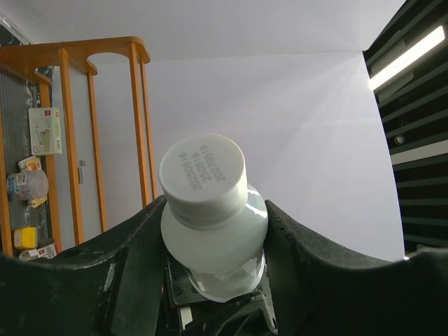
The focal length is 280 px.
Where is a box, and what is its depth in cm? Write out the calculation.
Pixel: (44, 118)
Edges: (43, 108), (46, 154)
Apparent size = √((46 − 43)² + (154 − 108)²) = 46 px
Real size ≈ 11.0 cm
Distance from the camera = focal length × real size ÷ apparent size = 280 × 11.0 ÷ 46 = 67.0 cm
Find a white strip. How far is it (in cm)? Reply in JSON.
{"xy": [436, 36], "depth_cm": 188.5}
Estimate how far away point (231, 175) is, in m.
0.09
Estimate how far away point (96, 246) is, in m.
0.08
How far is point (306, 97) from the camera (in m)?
0.85
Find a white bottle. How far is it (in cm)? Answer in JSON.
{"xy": [215, 213], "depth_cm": 9.3}
